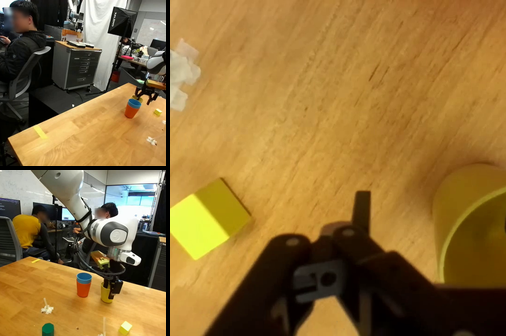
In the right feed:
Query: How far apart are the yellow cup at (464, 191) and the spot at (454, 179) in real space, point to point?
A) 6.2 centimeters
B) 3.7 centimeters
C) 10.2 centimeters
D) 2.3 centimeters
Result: B
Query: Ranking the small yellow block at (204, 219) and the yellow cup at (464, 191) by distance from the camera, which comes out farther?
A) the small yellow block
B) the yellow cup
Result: A
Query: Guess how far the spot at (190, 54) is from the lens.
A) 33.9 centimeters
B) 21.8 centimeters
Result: B
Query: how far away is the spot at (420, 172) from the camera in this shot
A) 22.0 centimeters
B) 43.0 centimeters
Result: A
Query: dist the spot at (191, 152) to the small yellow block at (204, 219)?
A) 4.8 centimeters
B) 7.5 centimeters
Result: A
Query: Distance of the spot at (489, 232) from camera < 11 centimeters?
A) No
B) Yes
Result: A
